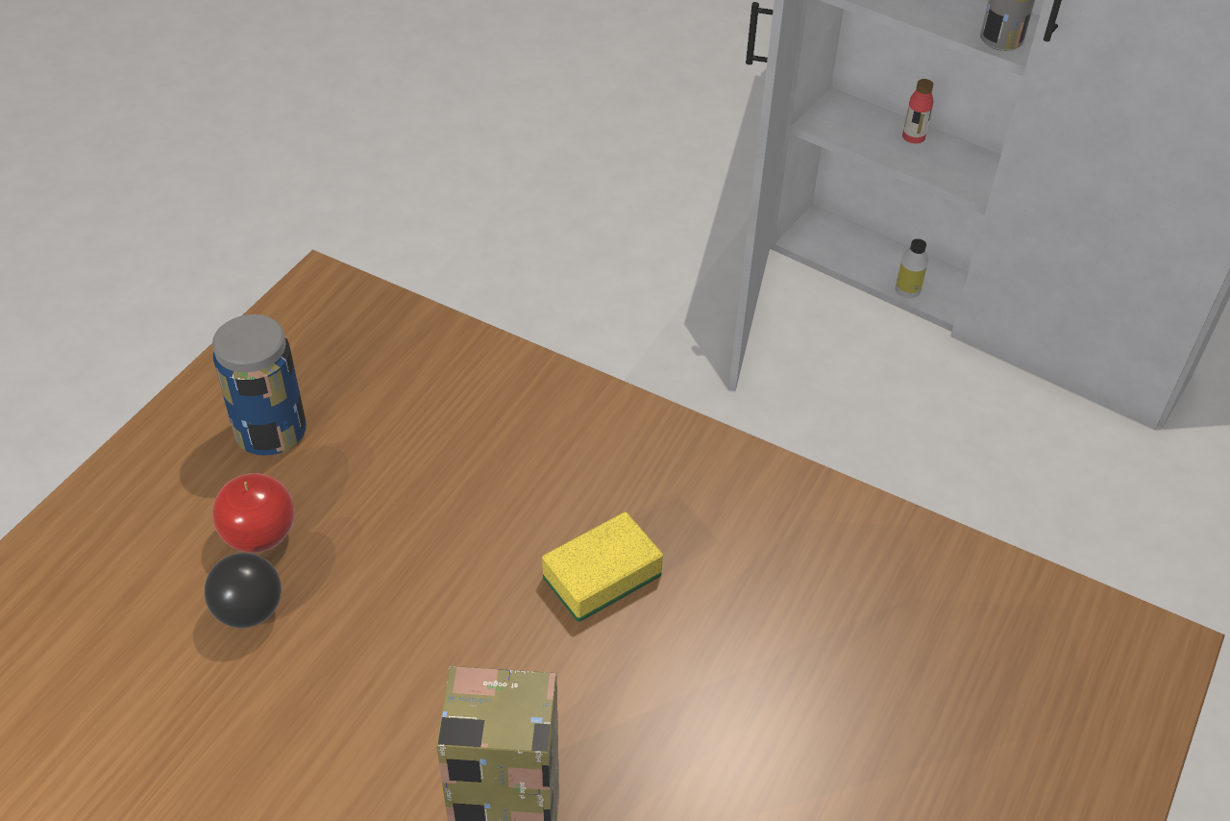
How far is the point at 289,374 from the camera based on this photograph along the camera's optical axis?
4.412ft

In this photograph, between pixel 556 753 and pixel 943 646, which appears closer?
pixel 556 753

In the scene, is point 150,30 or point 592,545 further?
point 150,30

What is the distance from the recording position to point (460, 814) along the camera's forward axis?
1054 mm

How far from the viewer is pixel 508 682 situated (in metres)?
1.011

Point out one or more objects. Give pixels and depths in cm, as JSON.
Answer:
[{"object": "sponge", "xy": [602, 566], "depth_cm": 127.6}, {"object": "box", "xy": [500, 745], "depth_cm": 97.7}]

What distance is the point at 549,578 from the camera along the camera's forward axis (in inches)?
50.84

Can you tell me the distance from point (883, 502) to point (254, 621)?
0.605 metres

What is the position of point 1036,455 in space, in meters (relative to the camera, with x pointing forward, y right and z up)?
(2.586, 0.776, -0.082)

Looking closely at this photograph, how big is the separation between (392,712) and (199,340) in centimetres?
169.6

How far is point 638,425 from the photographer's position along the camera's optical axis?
1.438m

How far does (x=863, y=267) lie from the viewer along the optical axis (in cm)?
289.4

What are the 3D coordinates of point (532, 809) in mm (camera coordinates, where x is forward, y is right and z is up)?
(1040, -61, -296)

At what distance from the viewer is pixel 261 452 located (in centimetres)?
138.9

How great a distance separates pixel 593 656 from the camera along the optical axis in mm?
1253

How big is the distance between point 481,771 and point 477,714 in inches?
1.69

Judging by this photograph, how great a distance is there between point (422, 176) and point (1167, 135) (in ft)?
5.111

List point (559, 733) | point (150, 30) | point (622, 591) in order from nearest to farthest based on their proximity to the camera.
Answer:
point (559, 733)
point (622, 591)
point (150, 30)
